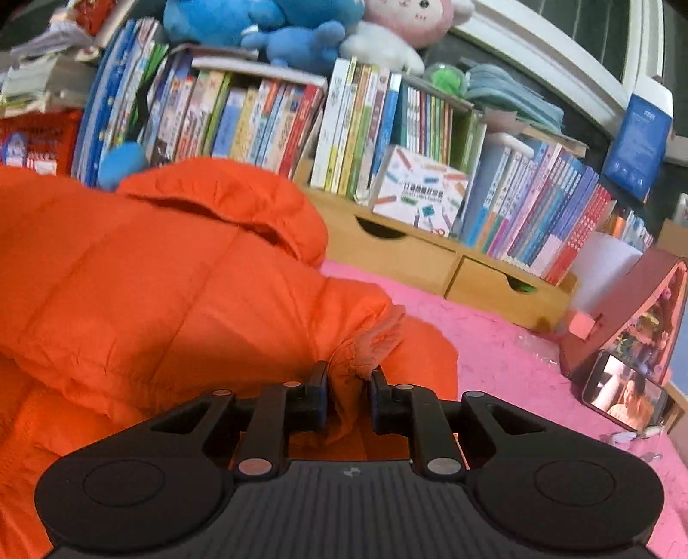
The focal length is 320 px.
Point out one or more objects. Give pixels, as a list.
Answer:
- orange puffer jacket [171,275]

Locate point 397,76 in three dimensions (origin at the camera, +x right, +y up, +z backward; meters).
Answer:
(0.066, 0.321, -0.387)

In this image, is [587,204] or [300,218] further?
[587,204]

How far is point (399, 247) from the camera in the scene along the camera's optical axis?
1.370 feet

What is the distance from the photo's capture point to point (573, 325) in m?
0.37

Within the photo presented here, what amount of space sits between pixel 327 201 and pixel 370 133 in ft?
0.42

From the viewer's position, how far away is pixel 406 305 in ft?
1.28

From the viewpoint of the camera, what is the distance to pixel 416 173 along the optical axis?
38.2 centimetres

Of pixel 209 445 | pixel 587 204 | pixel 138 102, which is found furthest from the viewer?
pixel 587 204

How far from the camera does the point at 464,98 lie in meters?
0.42

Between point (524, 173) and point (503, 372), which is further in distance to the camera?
point (524, 173)

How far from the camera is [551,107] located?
1.398 feet

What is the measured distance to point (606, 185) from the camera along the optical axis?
1.381 feet

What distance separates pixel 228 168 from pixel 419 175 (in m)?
0.23

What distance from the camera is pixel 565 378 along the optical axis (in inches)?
13.58

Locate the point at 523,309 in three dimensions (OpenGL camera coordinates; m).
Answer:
(0.270, -0.021, -0.456)

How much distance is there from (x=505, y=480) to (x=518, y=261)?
1.653ft

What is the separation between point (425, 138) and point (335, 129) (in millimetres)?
133
